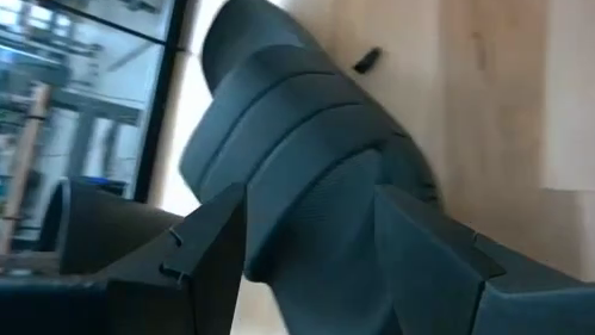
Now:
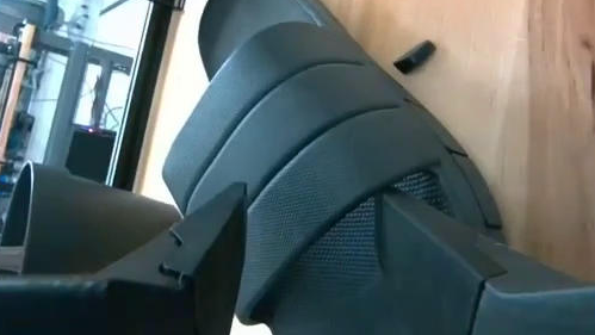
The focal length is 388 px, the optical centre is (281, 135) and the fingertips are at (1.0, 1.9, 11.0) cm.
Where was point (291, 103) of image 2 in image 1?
[277, 104]
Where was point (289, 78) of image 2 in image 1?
[275, 86]
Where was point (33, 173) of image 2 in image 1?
[69, 186]
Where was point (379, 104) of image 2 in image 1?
[341, 101]
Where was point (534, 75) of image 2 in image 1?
[446, 64]
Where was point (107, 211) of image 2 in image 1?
[128, 219]
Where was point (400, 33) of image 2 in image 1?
[357, 45]
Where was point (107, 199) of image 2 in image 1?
[129, 210]
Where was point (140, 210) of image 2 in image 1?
[154, 218]
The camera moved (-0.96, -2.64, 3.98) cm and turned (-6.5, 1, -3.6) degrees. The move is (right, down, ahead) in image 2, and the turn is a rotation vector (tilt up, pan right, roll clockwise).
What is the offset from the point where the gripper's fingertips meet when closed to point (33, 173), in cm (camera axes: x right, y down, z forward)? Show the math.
Match in image 1: (69, 186)
Lens distortion: small
Without the rotation = (69, 186) rotated by (6.5, -1, 3.6) degrees = (60, 128)
Disparity in y = 128 - 173 = -45 px
Pixels from centre = 128 - 135 = -7 px
Depth = (focal length · move down - pixels from centre · move ahead) / disparity = (388 · (-2.64) - (-7) · 3.98) / (-45) = (-1024.32 - (-27.86)) / (-45) = -996.46 / (-45) = 22.1 cm
Right of the camera = (x - centre x) · depth / focal length = (33 - 281) · 22.1 / 388 = -14.1 cm
Down from the camera = (y - centre y) · depth / focal length = (173 - 135) · 22.1 / 388 = 2.2 cm
Offset = (right, down, depth) - fingertips = (-14.1, 2.2, 22.1) - (1.0, 1.9, 11.0) = (-15.1, 0.3, 11.1) cm
Between the fingers? no
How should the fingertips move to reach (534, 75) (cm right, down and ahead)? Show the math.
Match in image 1: (446, 64)
Lens distortion: small
Without the rotation = (446, 64) rotated by (6.5, -1, 3.6) degrees = (448, 29)
Disparity in x = 448 - 534 = -86 px
Pixels from centre = 448 - 281 = 167 px
Depth = (focal length · move right - pixels from centre · move ahead) / disparity = (388 · (-0.96) - 167 · 3.98) / (-86) = (-372.48 - 664.66) / (-86) = -1037.14 / (-86) = 12.1 cm
Right of the camera = (x - centre x) · depth / focal length = (534 - 281) · 12.1 / 388 = 7.9 cm
Down from the camera = (y - centre y) · depth / focal length = (75 - 135) · 12.1 / 388 = -1.9 cm
Offset = (right, down, depth) - fingertips = (7.9, -1.9, 12.1) - (1.0, 1.9, 11.0) = (6.9, -3.8, 1.1) cm
Between the fingers? no
